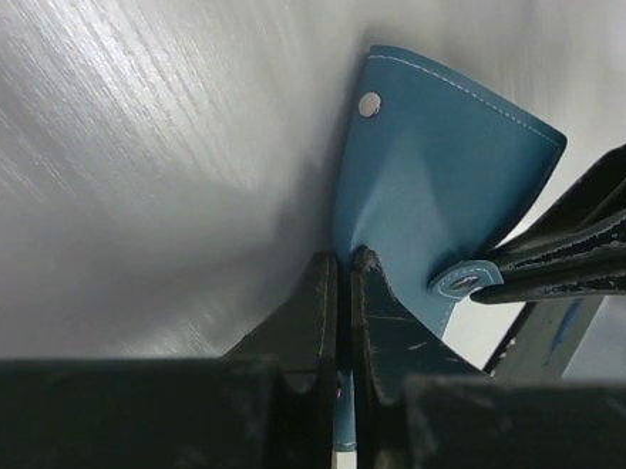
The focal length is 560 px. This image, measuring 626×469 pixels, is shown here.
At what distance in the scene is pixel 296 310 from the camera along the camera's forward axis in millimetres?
101

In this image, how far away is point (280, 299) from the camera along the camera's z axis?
6.05 inches

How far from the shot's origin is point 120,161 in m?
0.105

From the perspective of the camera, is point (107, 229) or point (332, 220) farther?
point (332, 220)

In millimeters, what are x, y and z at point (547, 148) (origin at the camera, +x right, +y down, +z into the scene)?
(75, -27, 171)

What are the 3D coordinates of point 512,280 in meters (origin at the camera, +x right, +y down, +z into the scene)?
(0.064, 0.015, 0.176)

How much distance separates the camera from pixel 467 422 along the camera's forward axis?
0.032 meters

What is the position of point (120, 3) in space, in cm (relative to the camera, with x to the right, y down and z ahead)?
(-3.3, -4.0, 9.4)

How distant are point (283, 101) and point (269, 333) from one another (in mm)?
60

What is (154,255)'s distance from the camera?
0.118 meters

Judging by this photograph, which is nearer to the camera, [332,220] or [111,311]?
[111,311]

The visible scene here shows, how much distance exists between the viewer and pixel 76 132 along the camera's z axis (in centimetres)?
9.7

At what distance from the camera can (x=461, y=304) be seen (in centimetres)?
24.9

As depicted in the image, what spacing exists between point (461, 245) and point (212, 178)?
0.290ft

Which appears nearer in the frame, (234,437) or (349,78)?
(234,437)

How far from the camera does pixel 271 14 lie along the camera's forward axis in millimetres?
117

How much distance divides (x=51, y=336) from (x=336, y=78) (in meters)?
0.086

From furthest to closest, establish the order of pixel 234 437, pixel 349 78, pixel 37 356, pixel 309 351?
pixel 349 78 > pixel 37 356 > pixel 309 351 > pixel 234 437

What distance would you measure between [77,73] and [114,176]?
20mm

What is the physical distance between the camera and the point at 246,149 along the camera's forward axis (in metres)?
0.126

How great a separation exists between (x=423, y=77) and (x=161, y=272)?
3.22 inches

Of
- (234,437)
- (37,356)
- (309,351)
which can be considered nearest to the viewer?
(234,437)
